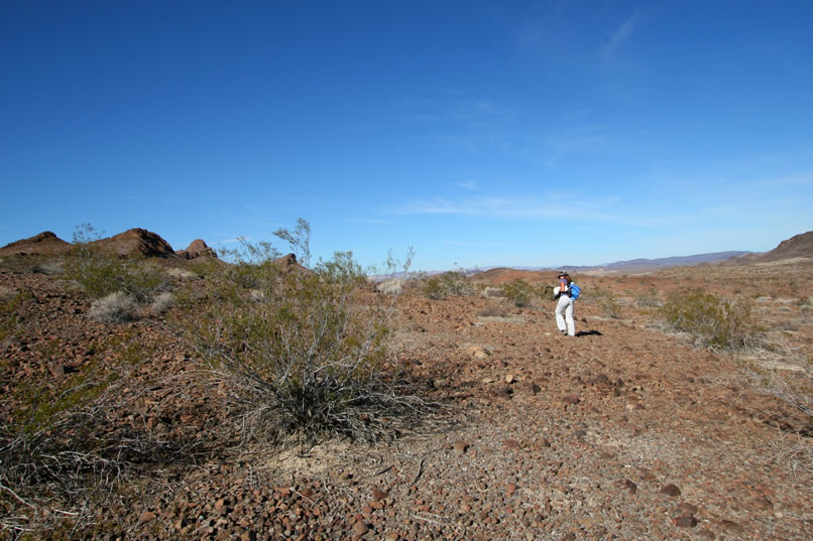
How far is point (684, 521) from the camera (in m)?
2.93
